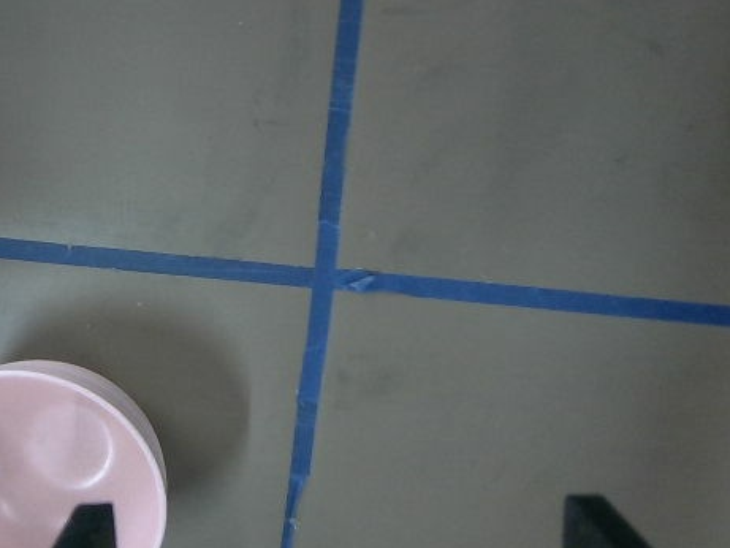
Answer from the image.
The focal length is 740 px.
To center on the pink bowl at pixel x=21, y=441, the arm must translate left.
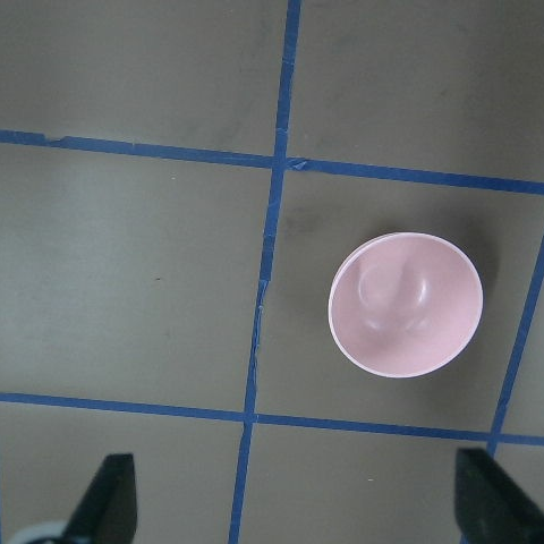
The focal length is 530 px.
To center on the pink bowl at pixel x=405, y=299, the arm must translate right.
